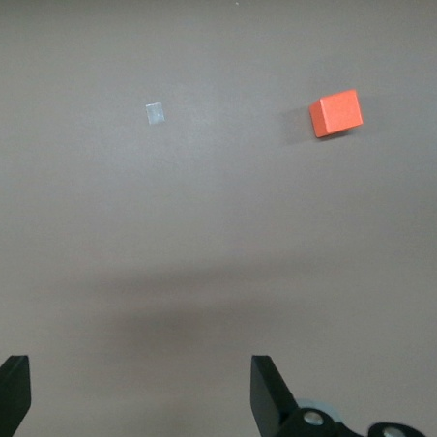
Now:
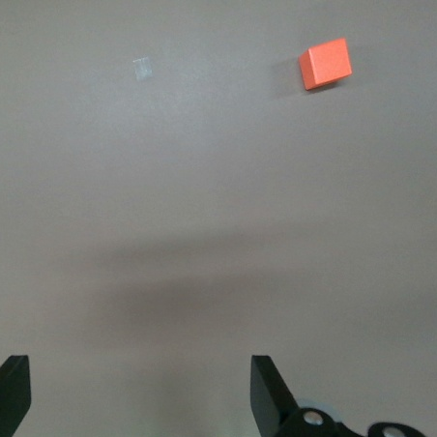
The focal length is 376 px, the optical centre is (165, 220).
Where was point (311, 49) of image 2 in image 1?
[323, 99]
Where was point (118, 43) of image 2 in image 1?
[131, 87]
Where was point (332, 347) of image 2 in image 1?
[344, 401]
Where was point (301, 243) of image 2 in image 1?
[312, 290]
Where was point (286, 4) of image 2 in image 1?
[297, 55]
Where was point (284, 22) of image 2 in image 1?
[295, 73]
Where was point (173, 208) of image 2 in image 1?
[182, 251]
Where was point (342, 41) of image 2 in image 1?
[353, 92]
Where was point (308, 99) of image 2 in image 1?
[319, 146]
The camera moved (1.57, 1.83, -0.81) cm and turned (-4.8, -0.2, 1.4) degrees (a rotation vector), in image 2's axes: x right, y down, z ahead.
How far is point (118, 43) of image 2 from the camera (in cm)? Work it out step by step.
In image 1: (131, 87)
Lens distortion: small
Without the rotation = (131, 87) rotated by (4.8, 0.2, -1.4) degrees = (127, 51)
Parallax in x = 127 - 118 = 9 px, too small to triangulate
Depth by eye: about 55.3 cm
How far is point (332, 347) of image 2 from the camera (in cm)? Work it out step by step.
In image 1: (344, 401)
Lens distortion: small
Without the rotation = (344, 401) rotated by (4.8, 0.2, -1.4) degrees = (343, 360)
Parallax in y = 360 - 347 = 13 px
Pixels from centre = 360 - 220 = 140 px
Depth = (focal length * move down - pixels from centre * move ahead) / parallax = (376 * 1.83 - 140 * (-0.81)) / 13 = (688.08 - (-113.4)) / 13 = 801.48 / 13 = 61.7 cm
